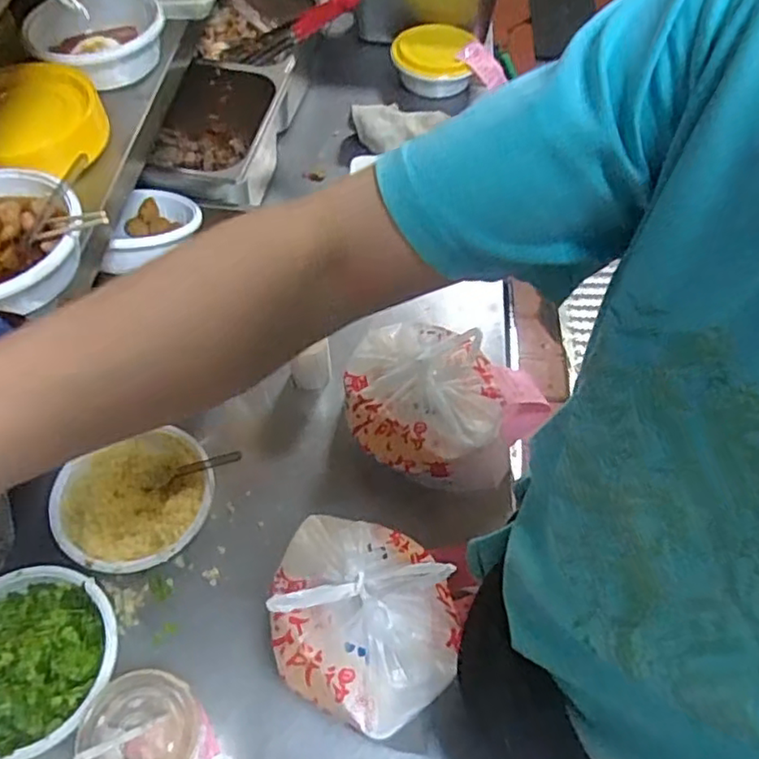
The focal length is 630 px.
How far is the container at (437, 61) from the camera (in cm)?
119.7
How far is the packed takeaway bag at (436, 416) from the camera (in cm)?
71.8
